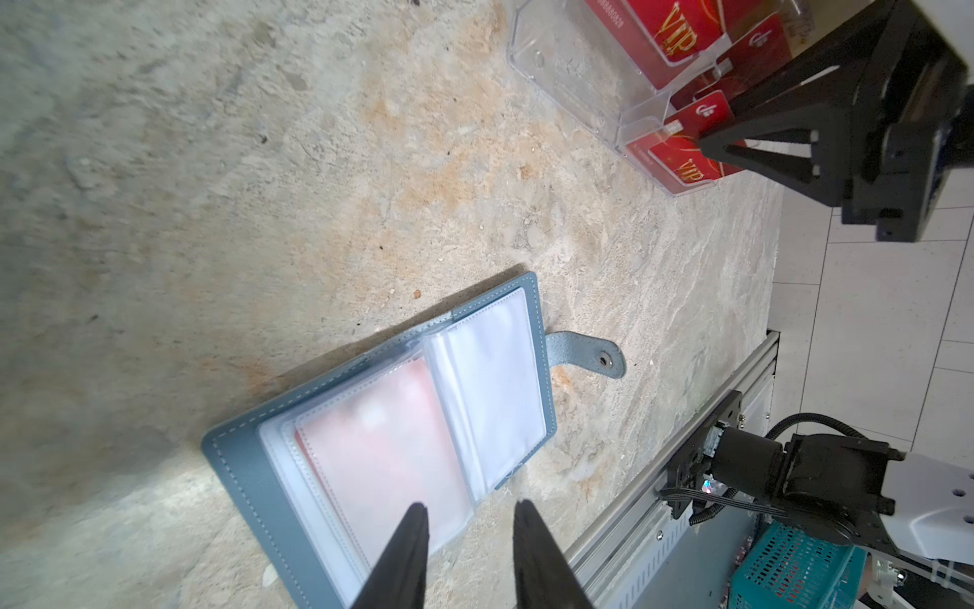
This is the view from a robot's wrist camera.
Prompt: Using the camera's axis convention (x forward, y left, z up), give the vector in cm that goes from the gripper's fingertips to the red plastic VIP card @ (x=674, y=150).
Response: 13.6, -14.1, 16.1

